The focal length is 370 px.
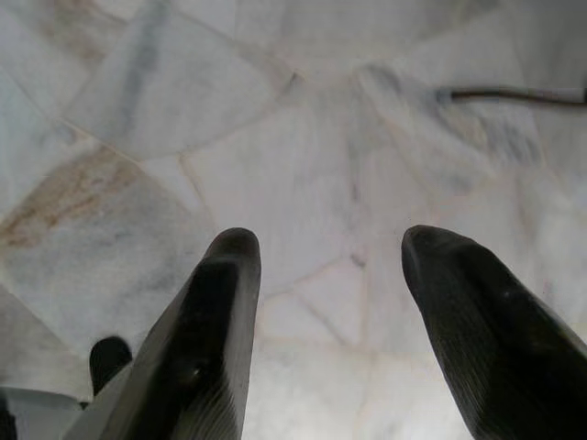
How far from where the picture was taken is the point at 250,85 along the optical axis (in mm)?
753

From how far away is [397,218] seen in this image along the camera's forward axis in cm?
71.6

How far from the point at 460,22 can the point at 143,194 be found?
0.804m

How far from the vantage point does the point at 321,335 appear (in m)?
0.677

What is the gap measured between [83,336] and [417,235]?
2.369ft

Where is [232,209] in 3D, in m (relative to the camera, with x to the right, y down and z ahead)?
(-0.118, -0.014, 0.705)

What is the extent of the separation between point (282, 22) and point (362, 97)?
245 mm

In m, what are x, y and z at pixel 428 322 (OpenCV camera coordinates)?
(0.032, 0.025, 0.087)

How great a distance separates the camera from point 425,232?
0.309 feet

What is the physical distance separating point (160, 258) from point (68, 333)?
0.668 ft

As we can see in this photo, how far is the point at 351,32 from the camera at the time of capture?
2.684ft

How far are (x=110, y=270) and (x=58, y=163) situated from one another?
0.768 ft

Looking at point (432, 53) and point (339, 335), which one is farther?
point (432, 53)

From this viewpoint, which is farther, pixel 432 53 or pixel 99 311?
pixel 432 53

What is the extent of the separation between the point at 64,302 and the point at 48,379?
0.426 feet

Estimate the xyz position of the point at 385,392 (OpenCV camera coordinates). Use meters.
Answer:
(0.166, 0.319, 0.667)

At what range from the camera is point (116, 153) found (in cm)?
71.1

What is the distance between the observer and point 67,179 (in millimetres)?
700

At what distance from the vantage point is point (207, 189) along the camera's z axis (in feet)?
2.324

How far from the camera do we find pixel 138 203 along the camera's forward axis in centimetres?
69.7

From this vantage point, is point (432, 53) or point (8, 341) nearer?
point (8, 341)
